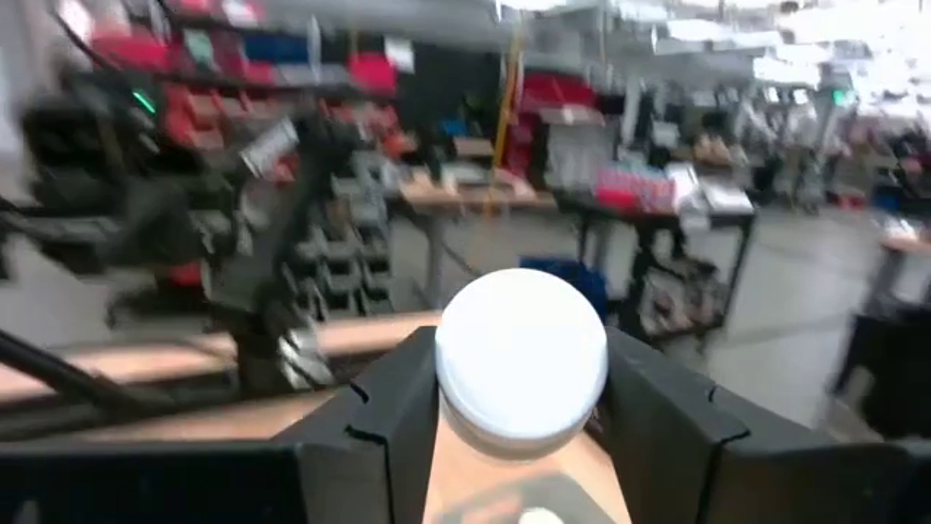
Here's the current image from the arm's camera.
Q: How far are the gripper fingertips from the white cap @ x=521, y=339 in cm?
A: 1.9 cm
